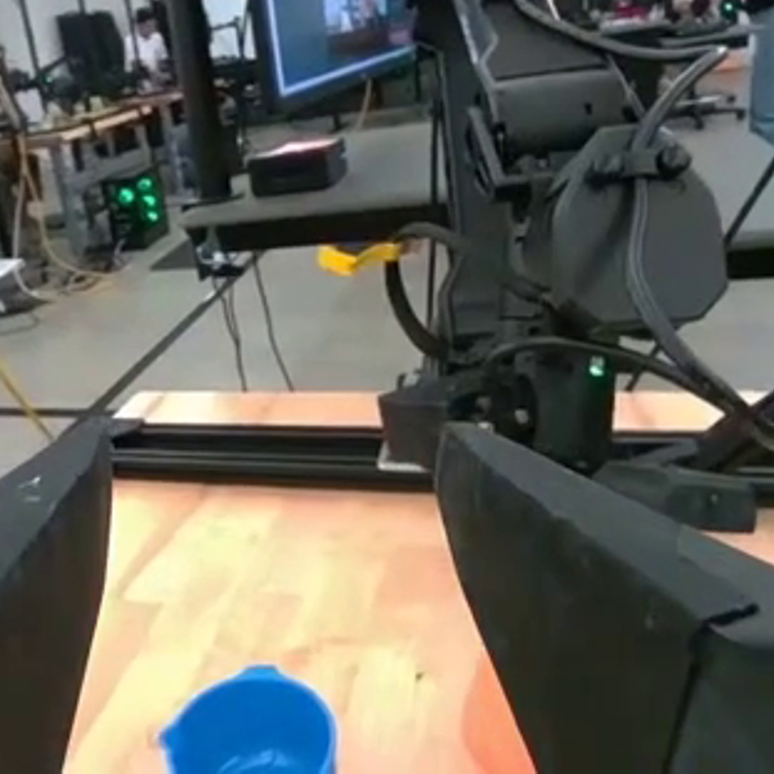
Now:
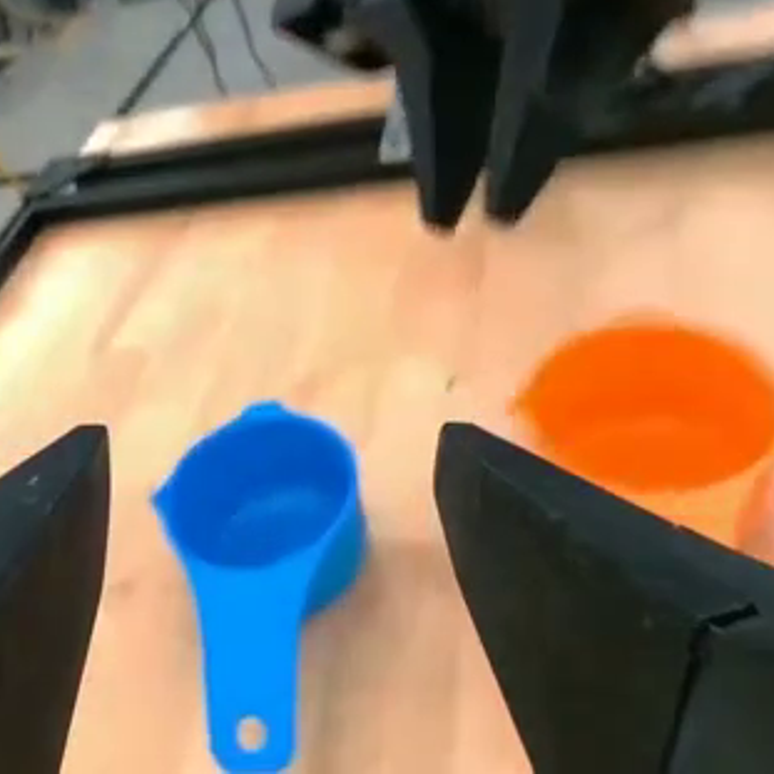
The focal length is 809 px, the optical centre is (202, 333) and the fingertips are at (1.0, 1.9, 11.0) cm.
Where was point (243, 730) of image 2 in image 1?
out of view
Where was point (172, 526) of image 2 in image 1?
[175, 765]
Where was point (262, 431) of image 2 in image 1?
[258, 692]
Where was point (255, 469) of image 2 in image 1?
[249, 726]
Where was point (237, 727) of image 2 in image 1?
out of view
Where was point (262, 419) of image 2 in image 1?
[260, 680]
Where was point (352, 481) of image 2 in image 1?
[330, 748]
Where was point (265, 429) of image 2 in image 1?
[261, 690]
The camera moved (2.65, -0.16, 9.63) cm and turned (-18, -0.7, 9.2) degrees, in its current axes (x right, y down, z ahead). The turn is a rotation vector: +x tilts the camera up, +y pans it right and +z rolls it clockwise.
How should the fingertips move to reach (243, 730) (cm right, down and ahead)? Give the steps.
In image 1: out of view, so can't triangulate
Depth ≈ 26.7 cm
Right of the camera = (x - centre x) × depth / focal length = (243 - 202) × 26.7 / 809 = 1.4 cm
Down from the camera = (y - centre y) × depth / focal length = (730 - 333) × 26.7 / 809 = 13.1 cm
Offset = (right, down, depth) - fingertips = (1.4, 13.1, 26.7) - (1.0, 1.9, 11.0) = (0.4, 11.2, 15.7) cm
Would the fingertips close on that exact spot? no
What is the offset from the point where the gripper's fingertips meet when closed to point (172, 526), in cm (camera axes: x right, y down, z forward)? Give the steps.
In image 1: (175, 765)
Lens distortion: small
Corrected for the turn = (175, 765) rotated by (18, 0.7, -9.2) degrees = (230, 476)
Disparity in x = 230 - 172 = 58 px
Pixels from centre = 230 - 202 = 28 px
Depth = (focal length × move right - pixels from centre × move ahead) / disparity = (809 × 2.65 - 28 × 9.63) / 58 = (2143.85 - 269.64) / 58 = 1874.21 / 58 = 32.3 cm
Right of the camera = (x - centre x) × depth / focal length = (172 - 202) × 32.3 / 809 = -1.2 cm
Down from the camera = (y - centre y) × depth / focal length = (526 - 333) × 32.3 / 809 = 7.7 cm
Offset = (right, down, depth) - fingertips = (-1.2, 7.7, 32.3) - (1.0, 1.9, 11.0) = (-2.2, 5.8, 21.3) cm
Would the fingertips close on that exact spot? no
